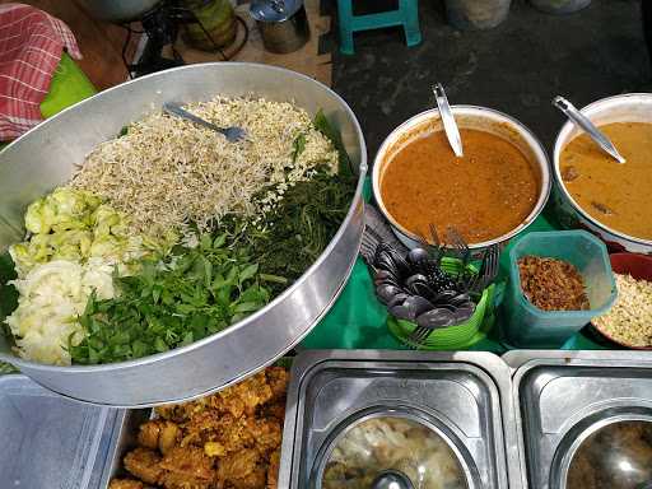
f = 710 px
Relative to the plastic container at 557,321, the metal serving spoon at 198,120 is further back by 0.13 m.
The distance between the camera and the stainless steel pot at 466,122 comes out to 1.06 m.
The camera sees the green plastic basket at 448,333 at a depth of 0.87 m.
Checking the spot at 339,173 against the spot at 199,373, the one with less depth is the spot at 199,373.
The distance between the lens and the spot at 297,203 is 0.87 m.
